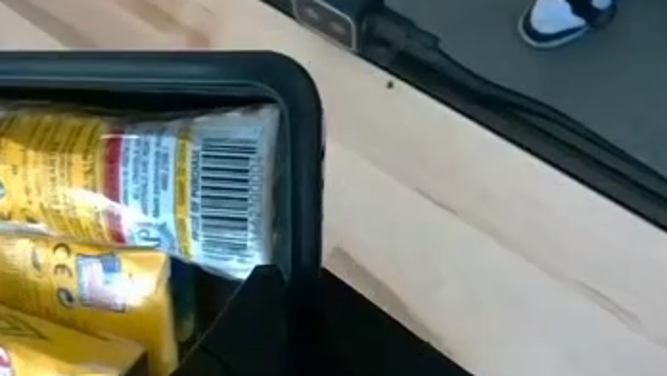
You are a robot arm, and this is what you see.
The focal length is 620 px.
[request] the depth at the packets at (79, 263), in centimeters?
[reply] About 13.5 cm.
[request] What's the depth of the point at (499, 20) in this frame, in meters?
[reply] About 1.233 m.
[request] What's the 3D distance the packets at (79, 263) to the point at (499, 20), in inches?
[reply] About 47.4 in.
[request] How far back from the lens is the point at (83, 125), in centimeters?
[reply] About 12.9 cm.
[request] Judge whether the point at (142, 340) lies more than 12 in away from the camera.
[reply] Nope.
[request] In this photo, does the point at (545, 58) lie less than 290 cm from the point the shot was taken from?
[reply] Yep.
